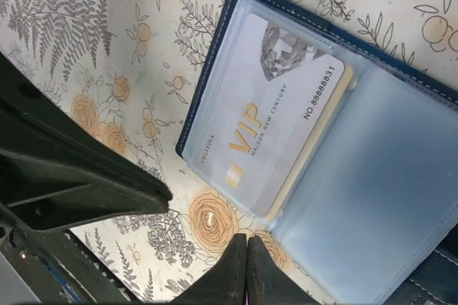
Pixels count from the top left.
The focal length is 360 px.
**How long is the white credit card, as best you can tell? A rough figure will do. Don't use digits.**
Nine centimetres.

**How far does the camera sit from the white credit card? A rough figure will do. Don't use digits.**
Sixteen centimetres.

